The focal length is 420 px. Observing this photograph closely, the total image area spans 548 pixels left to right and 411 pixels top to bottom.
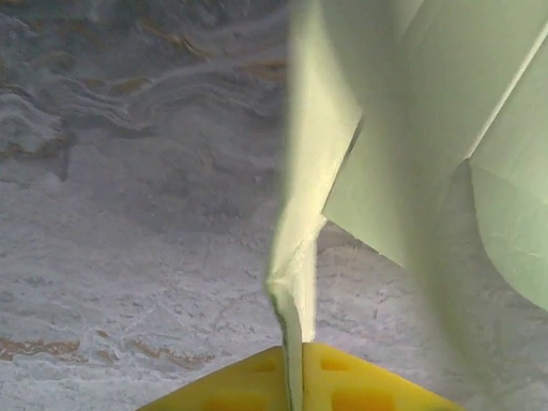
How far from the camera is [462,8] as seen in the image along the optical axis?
0.470 ft

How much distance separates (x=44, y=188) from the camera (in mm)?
161

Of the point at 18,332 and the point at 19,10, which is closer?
the point at 19,10

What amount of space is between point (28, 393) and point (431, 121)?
0.195 m

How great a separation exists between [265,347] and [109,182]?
0.087 m

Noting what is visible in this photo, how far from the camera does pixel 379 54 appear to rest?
0.489 feet

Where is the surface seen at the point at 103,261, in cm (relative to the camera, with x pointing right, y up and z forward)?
(-6.6, -2.2, 16.4)

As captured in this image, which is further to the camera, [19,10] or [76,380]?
[76,380]

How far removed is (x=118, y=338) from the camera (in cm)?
16.9

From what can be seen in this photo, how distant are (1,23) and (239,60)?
3.39 inches

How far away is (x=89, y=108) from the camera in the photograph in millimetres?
155

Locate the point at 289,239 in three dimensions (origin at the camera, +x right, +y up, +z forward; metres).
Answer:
(0.006, -0.013, 0.156)

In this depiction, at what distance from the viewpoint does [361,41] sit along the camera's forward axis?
0.149 metres

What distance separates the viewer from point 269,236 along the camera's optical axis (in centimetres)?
15.7

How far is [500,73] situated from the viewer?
0.479ft

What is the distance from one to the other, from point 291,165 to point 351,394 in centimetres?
9.6

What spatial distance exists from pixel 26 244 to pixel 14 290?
2.0 centimetres

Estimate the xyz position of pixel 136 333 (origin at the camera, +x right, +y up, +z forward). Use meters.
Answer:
(-0.055, -0.051, 0.168)

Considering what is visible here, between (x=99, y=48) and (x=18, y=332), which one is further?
(x=18, y=332)

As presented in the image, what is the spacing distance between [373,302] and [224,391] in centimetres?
9.9

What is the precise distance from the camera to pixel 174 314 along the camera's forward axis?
6.49 inches
